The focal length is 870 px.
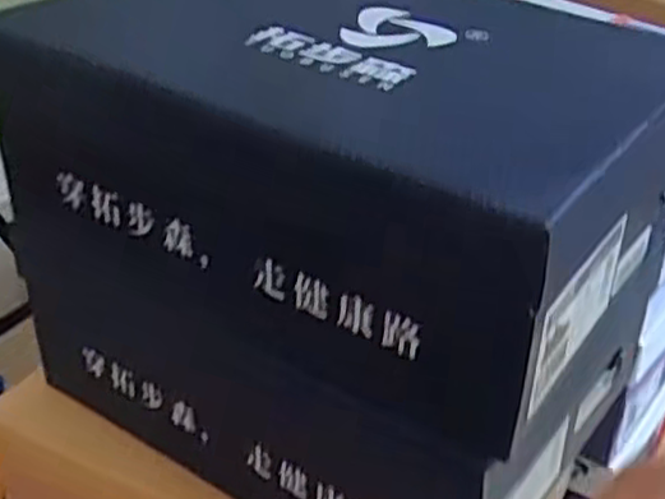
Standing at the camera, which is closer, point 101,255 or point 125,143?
point 125,143

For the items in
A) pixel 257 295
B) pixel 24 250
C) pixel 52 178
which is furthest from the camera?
pixel 24 250

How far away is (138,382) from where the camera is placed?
487 millimetres

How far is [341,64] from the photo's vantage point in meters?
0.399

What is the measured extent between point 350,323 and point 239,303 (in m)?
0.063

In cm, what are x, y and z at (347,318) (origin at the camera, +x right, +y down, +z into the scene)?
(0.7, 2.8, 36.0)

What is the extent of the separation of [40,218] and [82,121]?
3.19 inches

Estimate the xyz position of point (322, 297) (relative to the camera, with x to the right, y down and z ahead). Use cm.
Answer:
(-0.4, 2.0, 36.7)

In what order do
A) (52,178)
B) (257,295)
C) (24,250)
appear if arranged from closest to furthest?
(257,295) → (52,178) → (24,250)

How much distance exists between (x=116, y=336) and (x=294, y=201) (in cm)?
17.6

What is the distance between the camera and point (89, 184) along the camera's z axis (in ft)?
1.400

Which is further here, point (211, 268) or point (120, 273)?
point (120, 273)

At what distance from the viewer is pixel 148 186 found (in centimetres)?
40.3

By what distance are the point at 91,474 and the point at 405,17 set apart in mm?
300

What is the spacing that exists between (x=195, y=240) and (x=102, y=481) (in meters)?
0.176

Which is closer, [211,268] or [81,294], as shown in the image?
[211,268]

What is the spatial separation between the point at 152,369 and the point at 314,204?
17.6cm

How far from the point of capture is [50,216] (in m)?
0.459

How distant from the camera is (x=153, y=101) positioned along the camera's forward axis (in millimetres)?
369

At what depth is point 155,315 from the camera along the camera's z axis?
44.5cm

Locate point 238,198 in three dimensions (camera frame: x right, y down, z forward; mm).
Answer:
(-38, -21, 369)

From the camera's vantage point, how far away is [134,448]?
20.09 inches

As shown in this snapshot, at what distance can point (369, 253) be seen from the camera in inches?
13.29
